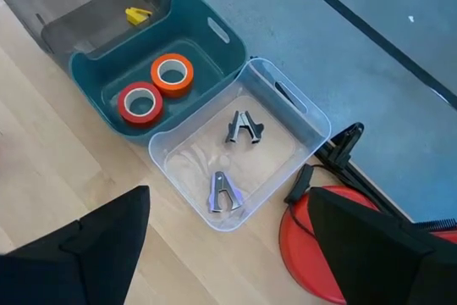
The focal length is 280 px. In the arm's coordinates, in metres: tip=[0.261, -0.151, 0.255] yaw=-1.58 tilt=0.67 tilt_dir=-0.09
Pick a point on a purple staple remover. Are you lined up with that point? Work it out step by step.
Purple staple remover: pixel (221, 183)
Spot straight below the gripper: (200, 226)
Error right in the picture ~ 0.026 m
Error up in the picture ~ 0.056 m
Picture right, in the arm's axes = (cos(yaw), sin(yaw)) = (cos(-1.58), sin(-1.58)) = (-0.009, -1.000)
Picture up, in the arm's axes = (-sin(yaw), cos(yaw)) = (1.000, -0.009)
Move = error right * picture right + error up * picture up = 0.026 * (-0.009, -1.000) + 0.056 * (1.000, -0.009) = (0.056, -0.027) m
New position = tip + move = (0.261, -0.151) + (0.056, -0.027) = (0.317, -0.178) m
Length of the move = sqrt(0.056**2 + (-0.027)**2) = 0.062 m
Lined up (within 0.02 m)? 0.062 >= 0.02, so no
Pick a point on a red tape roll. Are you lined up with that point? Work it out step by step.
Red tape roll: pixel (140, 89)
Spot straight below the gripper: (200, 226)
Error right in the picture ~ -0.088 m
Error up in the picture ~ 0.182 m
Picture right, in the arm's axes = (cos(yaw), sin(yaw)) = (cos(-1.58), sin(-1.58)) = (-0.009, -1.000)
Picture up, in the arm's axes = (-sin(yaw), cos(yaw)) = (1.000, -0.009)
Move = error right * picture right + error up * picture up = -0.088 * (-0.009, -1.000) + 0.182 * (1.000, -0.009) = (0.183, 0.086) m
New position = tip + move = (0.261, -0.151) + (0.183, 0.086) = (0.444, -0.065) m
Length of the move = sqrt(0.183**2 + 0.086**2) = 0.202 m
Lined up (within 0.02 m)? 0.202 >= 0.02, so no
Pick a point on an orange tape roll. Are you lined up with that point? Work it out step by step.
Orange tape roll: pixel (170, 62)
Spot straight below the gripper: (200, 226)
Error right in the picture ~ -0.049 m
Error up in the picture ~ 0.229 m
Picture right, in the arm's axes = (cos(yaw), sin(yaw)) = (cos(-1.58), sin(-1.58)) = (-0.009, -1.000)
Picture up, in the arm's axes = (-sin(yaw), cos(yaw)) = (1.000, -0.009)
Move = error right * picture right + error up * picture up = -0.049 * (-0.009, -1.000) + 0.229 * (1.000, -0.009) = (0.229, 0.047) m
New position = tip + move = (0.261, -0.151) + (0.229, 0.047) = (0.490, -0.104) m
Length of the move = sqrt(0.229**2 + 0.047**2) = 0.234 m
Lined up (within 0.02 m)? 0.234 >= 0.02, so no
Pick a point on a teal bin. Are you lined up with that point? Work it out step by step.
Teal bin: pixel (191, 33)
Spot straight below the gripper: (200, 226)
Error right in the picture ~ -0.020 m
Error up in the picture ~ 0.286 m
Picture right, in the arm's axes = (cos(yaw), sin(yaw)) = (cos(-1.58), sin(-1.58)) = (-0.009, -1.000)
Picture up, in the arm's axes = (-sin(yaw), cos(yaw)) = (1.000, -0.009)
Move = error right * picture right + error up * picture up = -0.020 * (-0.009, -1.000) + 0.286 * (1.000, -0.009) = (0.286, 0.017) m
New position = tip + move = (0.261, -0.151) + (0.286, 0.017) = (0.547, -0.134) m
Length of the move = sqrt(0.286**2 + 0.017**2) = 0.287 m
Lined up (within 0.02 m)? 0.287 >= 0.02, so no
